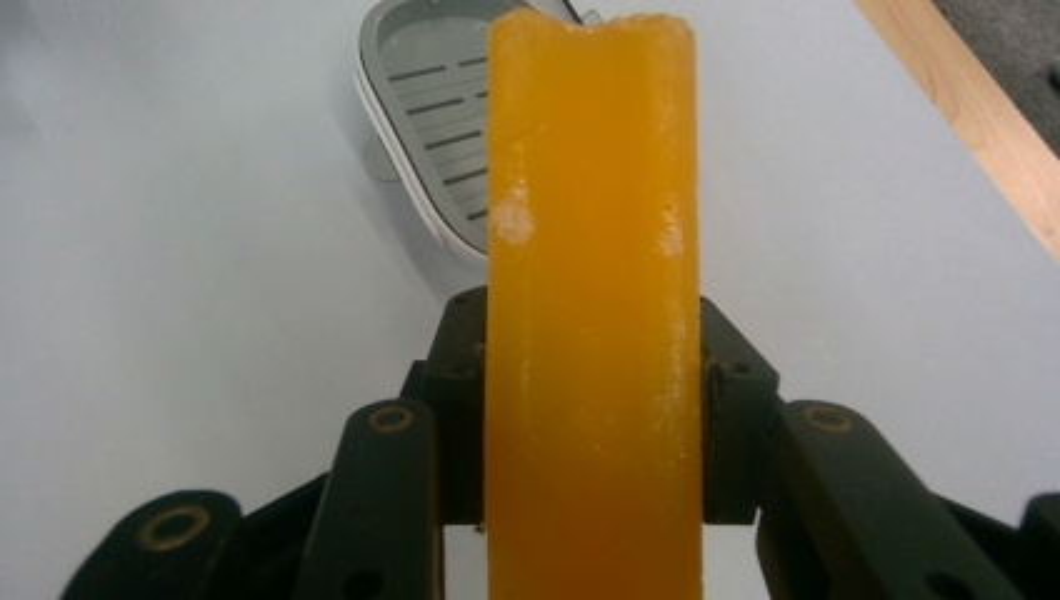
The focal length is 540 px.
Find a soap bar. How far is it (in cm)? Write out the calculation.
Pixel: (593, 421)
Edge pixels: (488, 305), (696, 305)
Apparent span = 696 − 488 = 208 px
True span ≈ 2.9 cm
Distance = focal length × true span / apparent span = 540 × 2.9 / 208 = 7.5 cm
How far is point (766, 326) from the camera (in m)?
0.239
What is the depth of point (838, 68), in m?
0.268
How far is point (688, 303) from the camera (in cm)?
7.5
